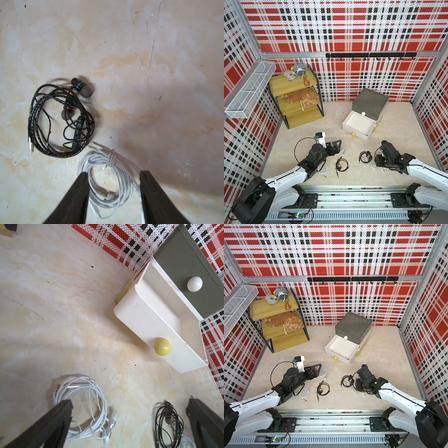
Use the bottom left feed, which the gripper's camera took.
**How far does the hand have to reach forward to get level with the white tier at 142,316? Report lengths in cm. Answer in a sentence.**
Along the gripper's pointing direction, the white tier at 142,316 lies ahead of the fingertips by 13 cm.

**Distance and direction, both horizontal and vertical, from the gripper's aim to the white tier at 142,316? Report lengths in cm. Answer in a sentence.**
For the TCP to aim directly at the white tier at 142,316, the required in-plane correction is 2 cm to the right and 2 cm up.

